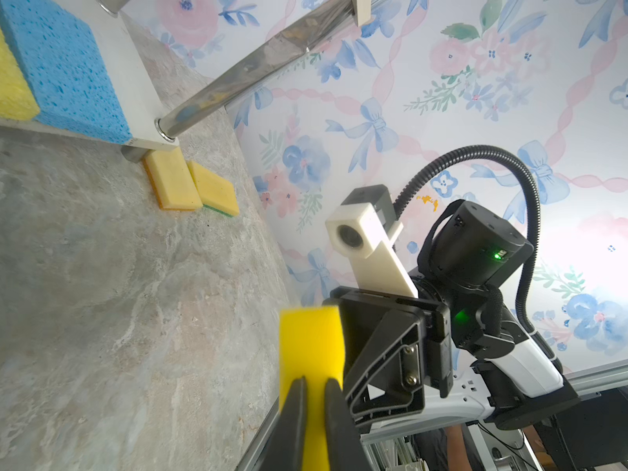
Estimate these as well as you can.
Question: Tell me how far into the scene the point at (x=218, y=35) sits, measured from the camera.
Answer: Maybe 639mm.

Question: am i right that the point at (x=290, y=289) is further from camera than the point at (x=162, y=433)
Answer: yes

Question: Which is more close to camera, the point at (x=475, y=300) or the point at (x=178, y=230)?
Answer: It looks like the point at (x=475, y=300) is nearer.

